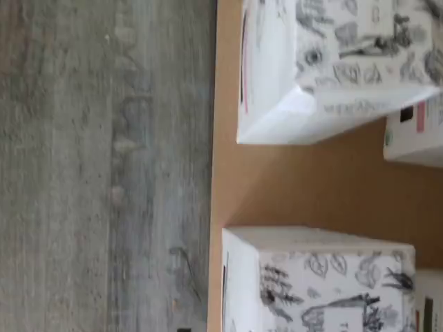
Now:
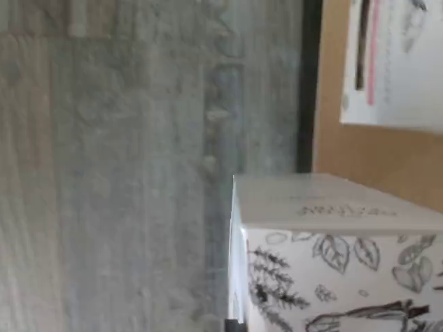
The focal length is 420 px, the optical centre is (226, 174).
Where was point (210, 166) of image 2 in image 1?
[117, 197]
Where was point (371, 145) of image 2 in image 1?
[268, 167]
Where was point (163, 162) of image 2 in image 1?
[65, 192]
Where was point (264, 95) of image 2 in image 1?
[174, 127]
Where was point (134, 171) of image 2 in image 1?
[34, 202]
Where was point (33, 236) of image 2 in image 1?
out of view
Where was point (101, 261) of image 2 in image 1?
out of view
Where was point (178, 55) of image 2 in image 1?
[86, 87]
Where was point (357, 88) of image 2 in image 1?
[241, 102]
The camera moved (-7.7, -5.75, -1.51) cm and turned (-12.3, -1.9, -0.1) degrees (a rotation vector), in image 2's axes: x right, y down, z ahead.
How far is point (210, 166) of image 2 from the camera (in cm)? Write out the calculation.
In image 1: (117, 197)
Lens distortion: small
Without the rotation = (117, 197) rotated by (12.3, 1.9, 0.1) degrees = (131, 106)
Shift in x = 131 - 210 = -79 px
Pixels from centre = 131 - 226 = -95 px
Depth = (focal length * move right - pixels from centre * move ahead) / shift = (420 * (-7.7) - (-95) * (-1.51)) / (-79) = (-3234 - 143.45) / (-79) = -3377.45 / (-79) = 42.8 cm
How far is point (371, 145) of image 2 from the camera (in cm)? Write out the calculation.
In image 1: (268, 167)
Lens distortion: small
Without the rotation = (268, 167) rotated by (12.3, 1.9, 0.1) degrees = (284, 75)
Shift in x = 284 - 371 = -87 px
Pixels from centre = 284 - 226 = 58 px
Depth = (focal length * move right - pixels from centre * move ahead) / shift = (420 * (-7.7) - 58 * (-1.51)) / (-87) = (-3234 - (-87.58)) / (-87) = -3146.42 / (-87) = 36.2 cm
